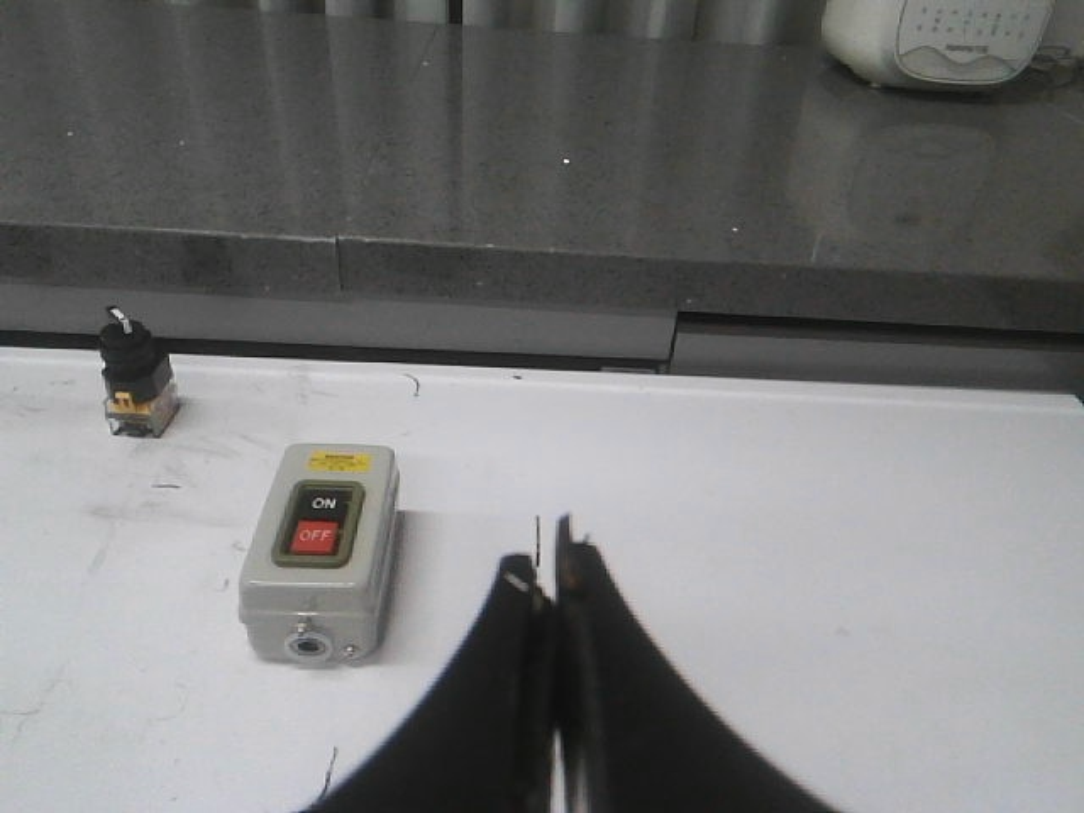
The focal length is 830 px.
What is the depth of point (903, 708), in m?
0.38
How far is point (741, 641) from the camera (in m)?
0.40
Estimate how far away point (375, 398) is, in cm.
54.2
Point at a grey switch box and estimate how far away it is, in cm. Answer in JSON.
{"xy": [317, 563], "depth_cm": 35.2}
